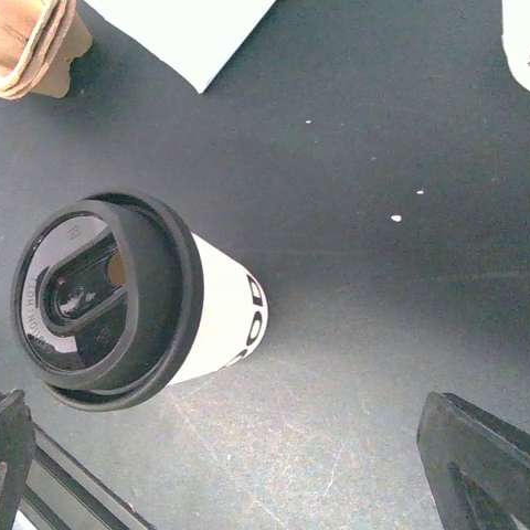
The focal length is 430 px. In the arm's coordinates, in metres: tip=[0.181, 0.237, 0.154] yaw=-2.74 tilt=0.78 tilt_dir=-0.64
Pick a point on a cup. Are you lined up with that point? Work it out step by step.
Cup: at (130, 308)
Spot straight below the gripper: (352, 381)
Gap right in the picture ≈ -0.047 m
Gap up in the picture ≈ 0.029 m
Picture right, in the arm's axes = (cos(yaw), sin(yaw)) = (cos(-2.74), sin(-2.74)) = (-0.920, -0.391)
Picture up, in the arm's axes = (-sin(yaw), cos(yaw)) = (0.391, -0.920)
Move = gap right * picture right + gap up * picture up = -0.047 * (-0.920, -0.391) + 0.029 * (0.391, -0.920) = (0.055, -0.008) m
New position = tip + move = (0.181, 0.237) + (0.055, -0.008) = (0.236, 0.229) m
Length of the move = sqrt(0.055^2 + (-0.008)^2) = 0.056 m
Lined up (within 0.02 m)? 0.056 >= 0.02, so no
